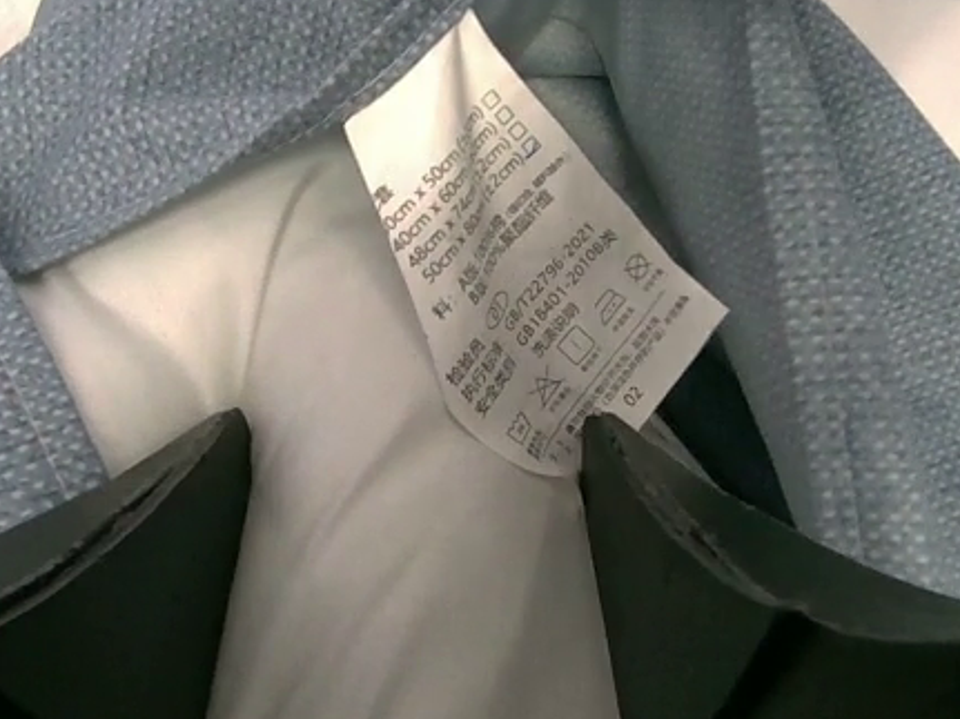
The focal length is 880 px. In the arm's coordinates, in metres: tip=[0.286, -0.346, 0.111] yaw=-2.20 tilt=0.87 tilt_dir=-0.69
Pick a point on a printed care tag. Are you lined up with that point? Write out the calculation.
Printed care tag: at (520, 308)
Going straight down, the gripper lands at: (434, 427)
Gap right in the image ≈ 0.014 m
Gap up in the image ≈ 0.020 m
Image right, in the arm's axes = (cos(yaw), sin(yaw)) = (cos(-2.20), sin(-2.20)) = (-0.589, -0.808)
Image up, in the arm's axes = (-sin(yaw), cos(yaw)) = (0.808, -0.589)
Move = gap right × image right + gap up × image up = 0.014 × (-0.589, -0.808) + 0.020 × (0.808, -0.589) = (0.008, -0.023) m
Goal = tip + move = (0.286, -0.346) + (0.008, -0.023) = (0.294, -0.369) m
Length of the move = √(0.008² + (-0.023)²) = 0.024 m
Lined up (within 0.02 m)? 0.024 ≥ 0.02, so no
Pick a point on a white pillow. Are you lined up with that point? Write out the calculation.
White pillow: at (386, 608)
Going straight down, the gripper lands at: (434, 427)
Gap right in the image ≈ -0.008 m
Gap up in the image ≈ -0.025 m
Image right, in the arm's axes = (cos(yaw), sin(yaw)) = (cos(-2.20), sin(-2.20)) = (-0.589, -0.808)
Image up, in the arm's axes = (-sin(yaw), cos(yaw)) = (0.808, -0.589)
Move = gap right × image right + gap up × image up = -0.008 × (-0.589, -0.808) + (-0.025) × (0.808, -0.589) = (-0.015, 0.021) m
Goal = tip + move = (0.286, -0.346) + (-0.015, 0.021) = (0.271, -0.325) m
Length of the move = √((-0.015)² + 0.021²) = 0.026 m
Lined up (within 0.02 m)? 0.026 ≥ 0.02, so no
